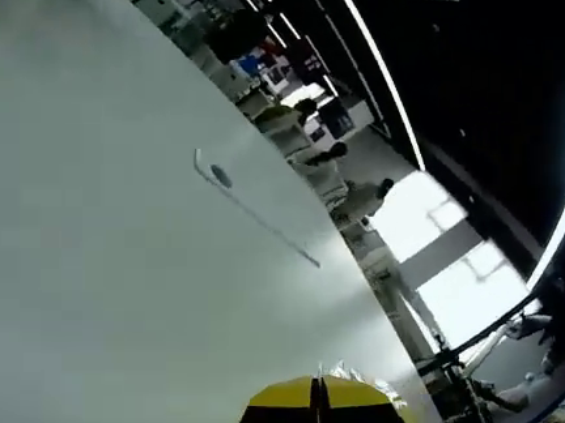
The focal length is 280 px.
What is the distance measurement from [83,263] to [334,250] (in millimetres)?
667

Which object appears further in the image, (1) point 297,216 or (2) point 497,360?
(2) point 497,360

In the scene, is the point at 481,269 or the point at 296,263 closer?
the point at 296,263

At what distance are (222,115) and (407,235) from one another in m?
5.258

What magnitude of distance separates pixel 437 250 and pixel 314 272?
5137 millimetres

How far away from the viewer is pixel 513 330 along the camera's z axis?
1.237 meters

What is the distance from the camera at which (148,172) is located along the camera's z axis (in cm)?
22.3

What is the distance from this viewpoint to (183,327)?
0.491 ft

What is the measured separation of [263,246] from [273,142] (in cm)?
244.2

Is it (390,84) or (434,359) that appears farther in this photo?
(390,84)

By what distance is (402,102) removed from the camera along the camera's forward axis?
428.8cm

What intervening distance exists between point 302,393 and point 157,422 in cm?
7.3

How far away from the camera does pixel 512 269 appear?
365.6 centimetres

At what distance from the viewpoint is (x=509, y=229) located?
126.53 inches

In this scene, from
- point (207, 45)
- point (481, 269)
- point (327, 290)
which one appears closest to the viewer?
point (327, 290)

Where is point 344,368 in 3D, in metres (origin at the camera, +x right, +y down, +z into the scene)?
(0.071, 0.188, 0.287)

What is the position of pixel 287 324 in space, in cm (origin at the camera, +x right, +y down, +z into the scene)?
(0.3, 11.1, 25.8)

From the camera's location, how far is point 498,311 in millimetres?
3445

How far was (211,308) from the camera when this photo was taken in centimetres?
18.3

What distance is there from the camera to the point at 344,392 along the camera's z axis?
7.6cm

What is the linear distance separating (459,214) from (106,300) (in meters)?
5.903

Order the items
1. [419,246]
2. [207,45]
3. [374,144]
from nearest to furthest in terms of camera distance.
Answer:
[207,45] < [419,246] < [374,144]

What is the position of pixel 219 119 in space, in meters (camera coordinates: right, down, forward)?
(-0.138, -0.199, 0.563)
